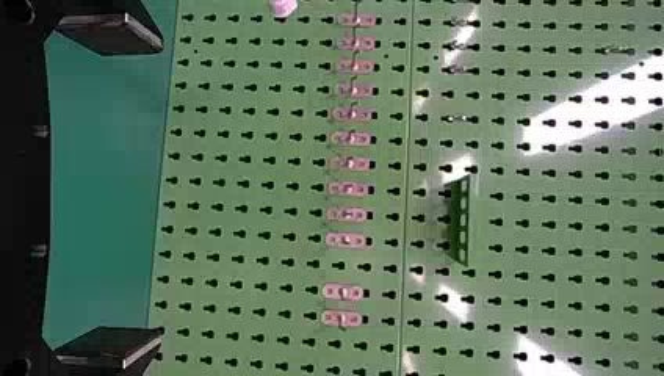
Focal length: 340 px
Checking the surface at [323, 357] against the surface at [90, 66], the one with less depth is the surface at [90, 66].
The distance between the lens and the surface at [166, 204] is 70cm.
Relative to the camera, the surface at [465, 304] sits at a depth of 63cm.
